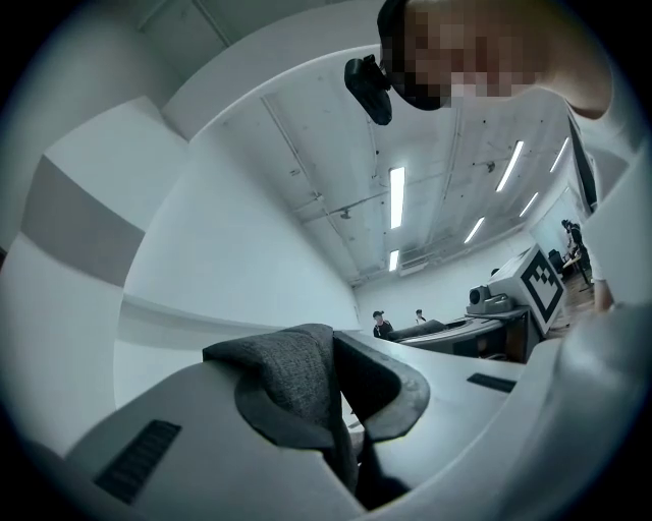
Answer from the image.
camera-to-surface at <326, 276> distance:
9.3 feet.
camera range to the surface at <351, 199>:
8.3 feet.
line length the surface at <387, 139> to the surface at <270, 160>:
5.5 feet.
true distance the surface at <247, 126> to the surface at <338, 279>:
11.3 feet.
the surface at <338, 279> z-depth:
12.7 feet.
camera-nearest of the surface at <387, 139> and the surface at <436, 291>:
The surface at <387, 139>.
